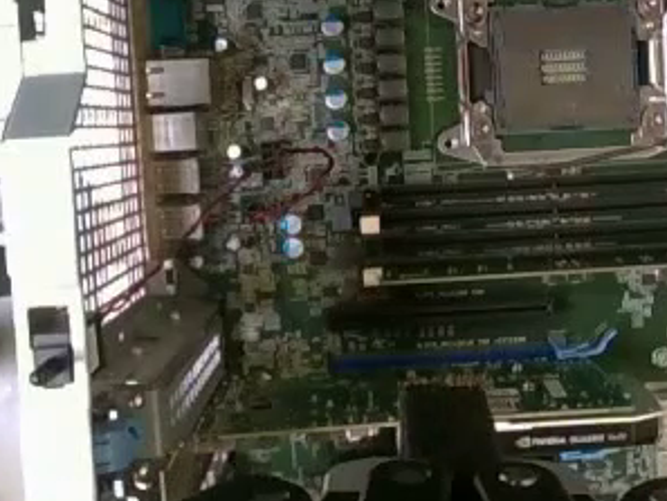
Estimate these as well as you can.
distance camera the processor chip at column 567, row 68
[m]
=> 0.355
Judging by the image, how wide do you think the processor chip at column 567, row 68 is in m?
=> 0.057
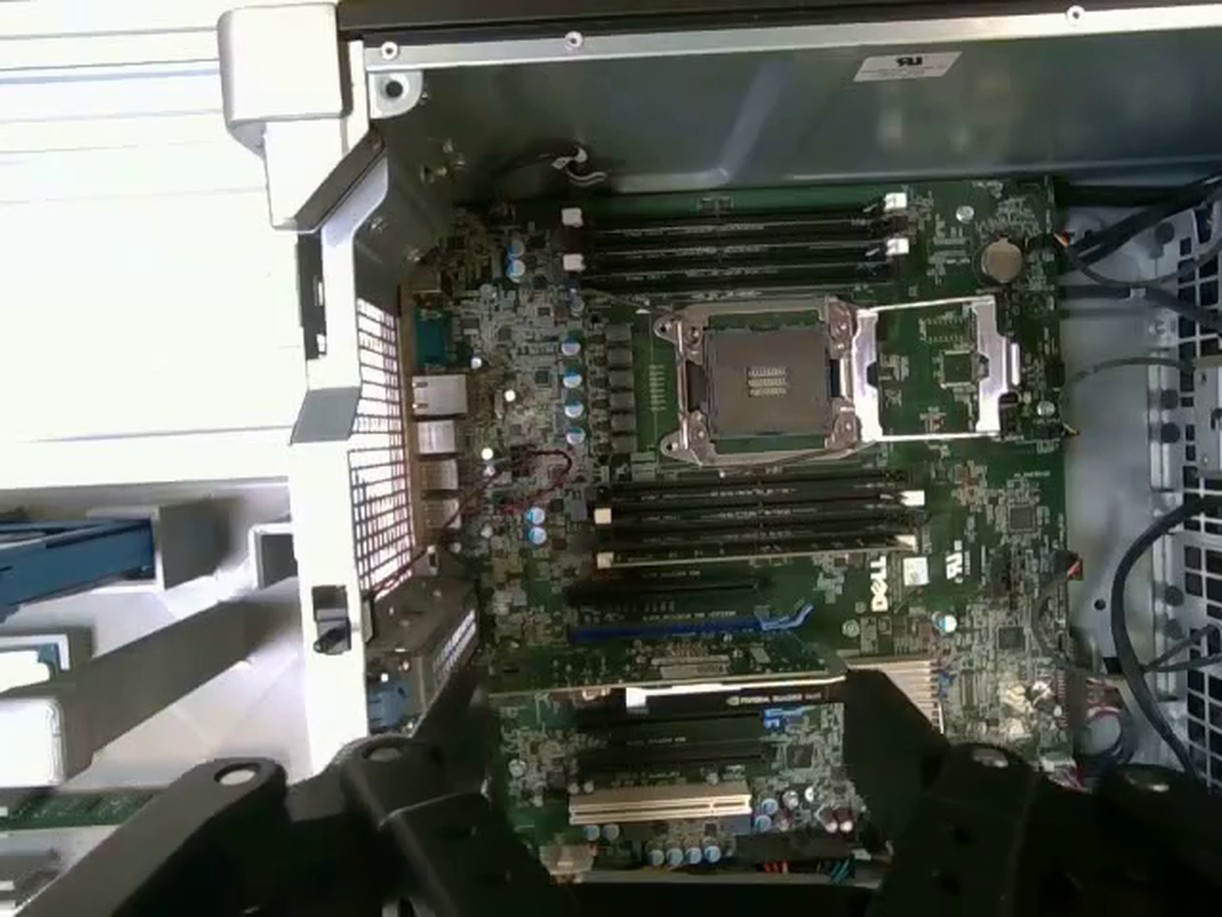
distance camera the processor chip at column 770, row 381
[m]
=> 0.355
